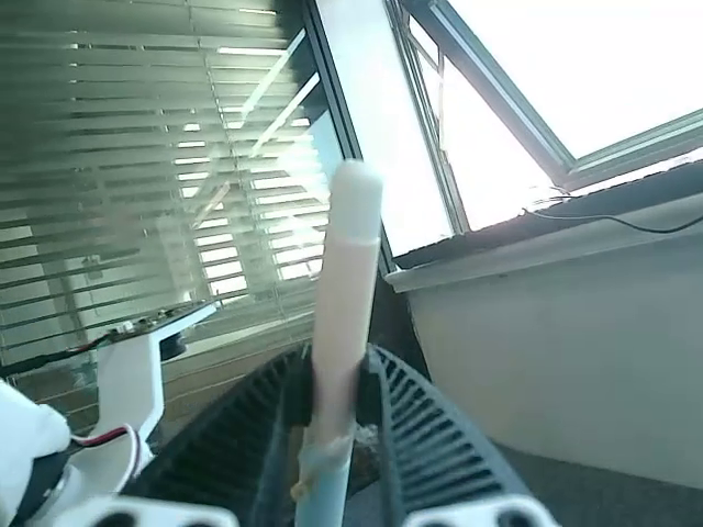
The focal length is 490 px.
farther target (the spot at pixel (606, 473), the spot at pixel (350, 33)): the spot at pixel (350, 33)
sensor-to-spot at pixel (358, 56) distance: 83 cm
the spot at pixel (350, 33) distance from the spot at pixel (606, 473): 74 cm
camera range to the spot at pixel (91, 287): 61 cm
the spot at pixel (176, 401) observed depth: 64 cm
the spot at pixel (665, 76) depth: 77 cm
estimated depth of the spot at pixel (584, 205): 45 cm
